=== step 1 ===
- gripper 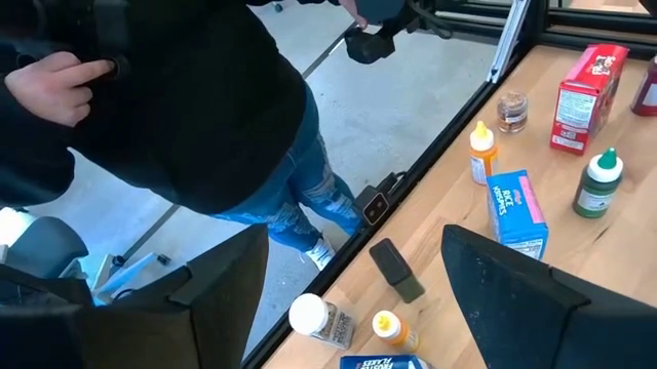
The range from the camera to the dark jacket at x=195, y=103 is 48.9 centimeters.
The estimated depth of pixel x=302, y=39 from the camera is 272.1 centimeters.
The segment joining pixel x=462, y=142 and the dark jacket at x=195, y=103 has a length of 42.4 centimeters.
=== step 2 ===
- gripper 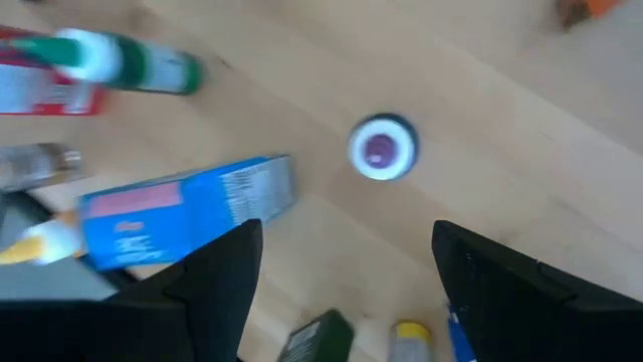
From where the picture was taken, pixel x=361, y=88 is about 23.8 centimeters away.
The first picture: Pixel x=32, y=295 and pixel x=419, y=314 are 56.7 centimeters apart.
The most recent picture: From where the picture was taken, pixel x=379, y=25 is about 22.7 centimeters away.
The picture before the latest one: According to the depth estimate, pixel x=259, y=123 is 58.2 centimeters from the camera.
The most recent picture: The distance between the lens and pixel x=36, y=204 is 35.3 centimeters.
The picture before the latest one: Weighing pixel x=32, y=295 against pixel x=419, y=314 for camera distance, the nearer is pixel x=419, y=314.
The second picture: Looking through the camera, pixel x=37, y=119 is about 32.8 centimeters away.
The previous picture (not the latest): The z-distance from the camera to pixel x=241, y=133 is 56.2 centimeters.
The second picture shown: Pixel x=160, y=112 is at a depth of 28.7 centimeters.
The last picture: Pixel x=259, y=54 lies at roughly 25.3 centimeters from the camera.
